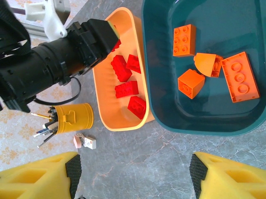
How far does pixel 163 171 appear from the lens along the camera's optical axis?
1.126ft

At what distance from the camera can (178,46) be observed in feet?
0.911

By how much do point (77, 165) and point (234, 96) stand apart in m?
0.224

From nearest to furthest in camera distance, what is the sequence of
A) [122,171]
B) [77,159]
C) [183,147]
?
[77,159], [183,147], [122,171]

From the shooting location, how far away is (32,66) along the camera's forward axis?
194mm

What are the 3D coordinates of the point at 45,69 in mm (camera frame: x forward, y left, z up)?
(205, 113, 37)

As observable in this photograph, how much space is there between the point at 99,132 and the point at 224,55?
1.357 feet

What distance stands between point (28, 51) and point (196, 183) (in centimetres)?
22.2

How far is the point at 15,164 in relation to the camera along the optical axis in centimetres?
57.1

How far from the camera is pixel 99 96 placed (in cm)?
39.4

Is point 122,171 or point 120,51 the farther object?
point 122,171

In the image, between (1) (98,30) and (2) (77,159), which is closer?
(2) (77,159)

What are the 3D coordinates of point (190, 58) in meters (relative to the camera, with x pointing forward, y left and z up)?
(0.282, -0.097, 0.070)

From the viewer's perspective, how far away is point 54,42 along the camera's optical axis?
224mm

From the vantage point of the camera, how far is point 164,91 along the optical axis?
29.0 centimetres

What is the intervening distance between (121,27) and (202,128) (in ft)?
0.942

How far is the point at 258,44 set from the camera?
0.212m
